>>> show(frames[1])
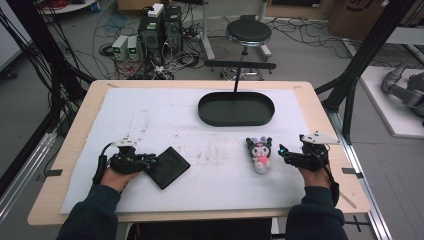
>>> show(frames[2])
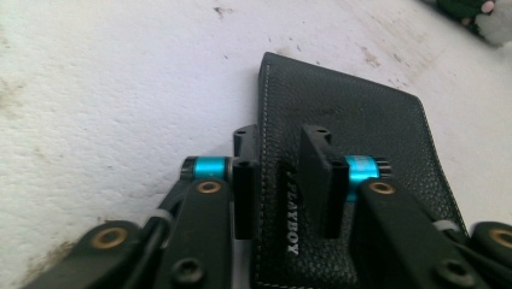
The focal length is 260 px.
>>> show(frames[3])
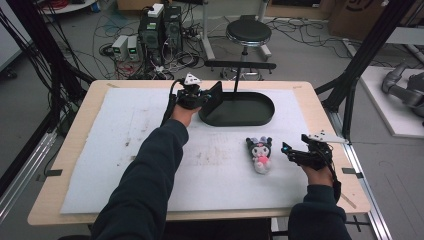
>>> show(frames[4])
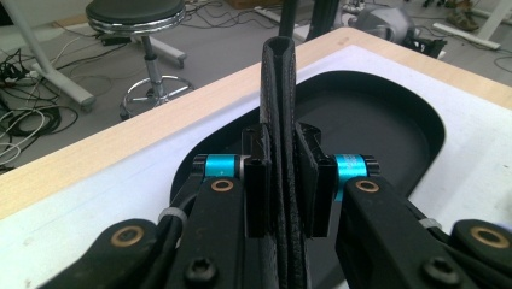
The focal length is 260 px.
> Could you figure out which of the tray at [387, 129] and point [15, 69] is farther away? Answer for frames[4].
point [15, 69]
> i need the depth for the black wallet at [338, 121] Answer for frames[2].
13.9 centimetres
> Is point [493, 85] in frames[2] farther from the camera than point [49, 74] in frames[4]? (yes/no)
no
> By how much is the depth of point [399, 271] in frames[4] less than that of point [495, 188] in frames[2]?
11.8 centimetres
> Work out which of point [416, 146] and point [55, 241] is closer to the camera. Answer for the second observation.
point [55, 241]
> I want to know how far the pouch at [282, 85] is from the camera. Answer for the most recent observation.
12.4 centimetres
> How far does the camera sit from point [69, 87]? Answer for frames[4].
127.9 centimetres
